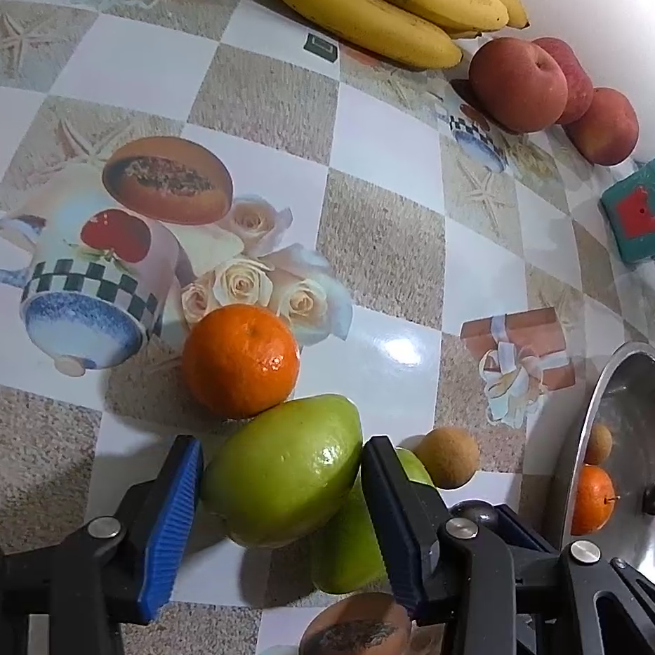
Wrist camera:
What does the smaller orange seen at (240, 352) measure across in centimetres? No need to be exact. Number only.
4

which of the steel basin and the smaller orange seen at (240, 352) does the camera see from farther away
steel basin

